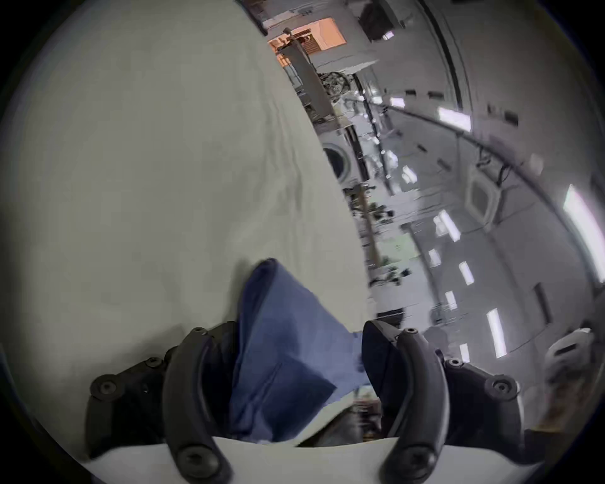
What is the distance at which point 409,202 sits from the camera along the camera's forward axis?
6311 mm

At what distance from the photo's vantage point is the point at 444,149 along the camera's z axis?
543.7 centimetres

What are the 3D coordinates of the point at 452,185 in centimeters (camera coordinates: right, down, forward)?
(656.5, -251.9, 581.7)

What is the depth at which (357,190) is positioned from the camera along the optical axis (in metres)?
1.75

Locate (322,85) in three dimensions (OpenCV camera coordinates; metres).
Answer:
(0.153, -1.245, 1.062)

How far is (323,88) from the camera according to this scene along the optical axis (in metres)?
1.08

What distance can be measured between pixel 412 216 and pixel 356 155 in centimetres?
671.3

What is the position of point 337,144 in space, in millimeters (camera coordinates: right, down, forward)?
(300, -847, 1387)

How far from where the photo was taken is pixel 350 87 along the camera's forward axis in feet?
3.94

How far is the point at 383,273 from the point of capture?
4.30 m

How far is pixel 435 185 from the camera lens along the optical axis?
596.7 centimetres

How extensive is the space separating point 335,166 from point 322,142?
0.894ft

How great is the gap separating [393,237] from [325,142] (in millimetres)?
5373

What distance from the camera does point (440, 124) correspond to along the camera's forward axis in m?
3.15

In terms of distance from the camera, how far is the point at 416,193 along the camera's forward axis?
627.6 centimetres
